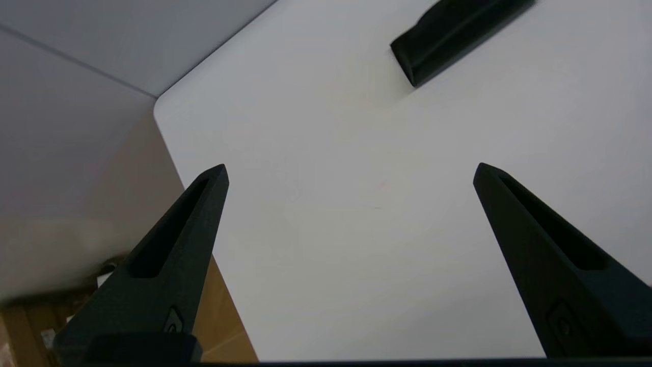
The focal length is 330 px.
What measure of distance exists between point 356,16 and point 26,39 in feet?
1.325

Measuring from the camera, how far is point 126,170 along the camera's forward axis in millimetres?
691

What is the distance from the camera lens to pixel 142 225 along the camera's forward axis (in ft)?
3.190

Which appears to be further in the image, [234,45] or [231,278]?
[234,45]

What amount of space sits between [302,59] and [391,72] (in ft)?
0.450

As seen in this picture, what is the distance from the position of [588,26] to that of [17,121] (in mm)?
745

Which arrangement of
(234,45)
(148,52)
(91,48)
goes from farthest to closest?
1. (234,45)
2. (148,52)
3. (91,48)

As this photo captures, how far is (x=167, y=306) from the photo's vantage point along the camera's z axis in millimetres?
72

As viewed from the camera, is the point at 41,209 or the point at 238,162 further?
the point at 41,209

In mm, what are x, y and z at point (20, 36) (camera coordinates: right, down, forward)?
(-348, -169, 367)

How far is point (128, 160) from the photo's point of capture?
2.174ft

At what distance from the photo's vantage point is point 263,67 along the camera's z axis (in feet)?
1.679

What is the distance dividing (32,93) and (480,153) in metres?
0.582

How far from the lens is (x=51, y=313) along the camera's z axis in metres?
1.176

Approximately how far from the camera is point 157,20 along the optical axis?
437 mm

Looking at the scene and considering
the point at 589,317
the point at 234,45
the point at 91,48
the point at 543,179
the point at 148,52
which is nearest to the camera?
the point at 589,317

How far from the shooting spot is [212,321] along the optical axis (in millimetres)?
1318

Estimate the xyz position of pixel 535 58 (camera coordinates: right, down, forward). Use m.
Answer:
(0.246, -0.156, 0.391)

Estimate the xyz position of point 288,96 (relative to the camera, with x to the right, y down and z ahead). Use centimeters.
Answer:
(-6.4, -13.7, 49.2)

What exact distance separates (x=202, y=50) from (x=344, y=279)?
420 mm

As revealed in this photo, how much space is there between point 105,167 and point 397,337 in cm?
62.2

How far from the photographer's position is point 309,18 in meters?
0.496

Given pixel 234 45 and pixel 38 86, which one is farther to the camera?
pixel 234 45
